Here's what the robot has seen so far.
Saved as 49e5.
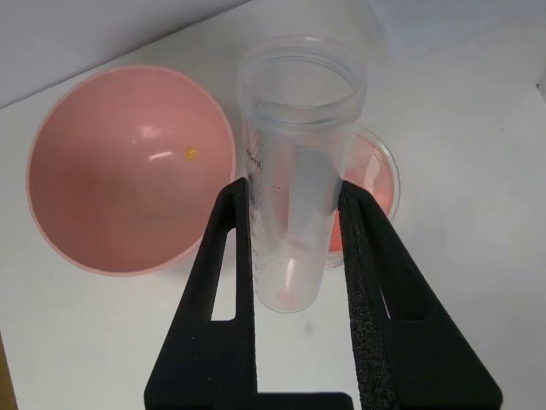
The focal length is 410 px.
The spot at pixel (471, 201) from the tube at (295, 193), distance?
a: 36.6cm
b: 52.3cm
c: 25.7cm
c
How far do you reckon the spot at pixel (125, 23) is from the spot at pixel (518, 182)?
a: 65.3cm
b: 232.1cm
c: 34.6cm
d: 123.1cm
c
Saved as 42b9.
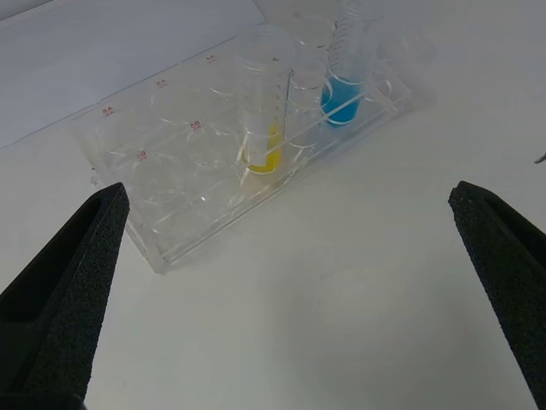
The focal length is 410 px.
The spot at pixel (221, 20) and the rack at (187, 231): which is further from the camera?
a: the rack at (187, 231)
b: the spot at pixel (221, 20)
b
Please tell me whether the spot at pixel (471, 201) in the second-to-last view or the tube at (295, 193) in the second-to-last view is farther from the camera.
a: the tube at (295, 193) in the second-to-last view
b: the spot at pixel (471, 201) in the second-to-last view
b
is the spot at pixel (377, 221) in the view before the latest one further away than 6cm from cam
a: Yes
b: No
a
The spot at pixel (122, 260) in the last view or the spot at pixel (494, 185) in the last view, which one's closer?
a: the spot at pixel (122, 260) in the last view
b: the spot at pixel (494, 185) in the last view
a
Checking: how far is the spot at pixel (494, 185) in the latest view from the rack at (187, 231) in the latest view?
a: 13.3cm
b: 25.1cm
b
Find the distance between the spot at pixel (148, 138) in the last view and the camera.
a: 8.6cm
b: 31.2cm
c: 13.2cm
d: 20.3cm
b
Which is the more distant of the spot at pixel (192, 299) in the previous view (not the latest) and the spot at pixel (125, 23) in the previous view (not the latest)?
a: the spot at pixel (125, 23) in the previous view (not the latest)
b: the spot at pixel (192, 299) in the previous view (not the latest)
a
